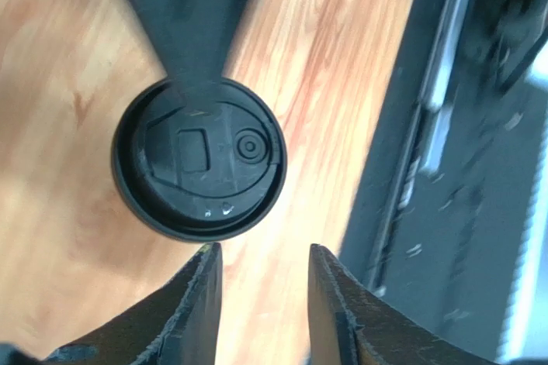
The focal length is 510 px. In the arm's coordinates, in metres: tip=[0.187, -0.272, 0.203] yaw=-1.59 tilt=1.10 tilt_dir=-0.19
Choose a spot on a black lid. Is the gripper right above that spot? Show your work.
Black lid: at (196, 154)
Where the gripper would land: (171, 281)
Offset right in the picture ≈ -0.006 m, ignoring height (the point only appears right of the landing spot because of the viewpoint)
Offset up in the picture ≈ 0.056 m
Picture right, in the arm's axes = (cos(yaw), sin(yaw)) = (cos(-1.59), sin(-1.59)) = (-0.019, -1.000)
Picture up, in the arm's axes = (-sin(yaw), cos(yaw)) = (1.000, -0.019)
Move = offset right × picture right + offset up × picture up = -0.006 × (-0.019, -1.000) + 0.056 × (1.000, -0.019) = (0.056, 0.005) m
Target = tip + move = (0.187, -0.272) + (0.056, 0.005) = (0.243, -0.267) m
Length of the move = √(0.056² + 0.005²) = 0.056 m
Lined up (within 0.02 m)? 0.056 ≥ 0.02, so no
